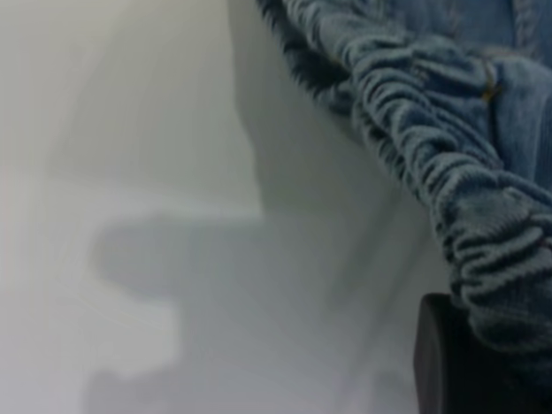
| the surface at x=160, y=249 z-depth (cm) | 22 |
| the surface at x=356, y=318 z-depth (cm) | 22 |
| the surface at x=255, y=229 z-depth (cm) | 22 |
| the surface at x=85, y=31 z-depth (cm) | 23 |
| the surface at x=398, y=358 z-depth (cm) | 22 |
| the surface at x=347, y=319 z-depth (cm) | 22 |
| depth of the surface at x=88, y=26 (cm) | 23 |
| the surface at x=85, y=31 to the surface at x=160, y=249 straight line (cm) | 10 |
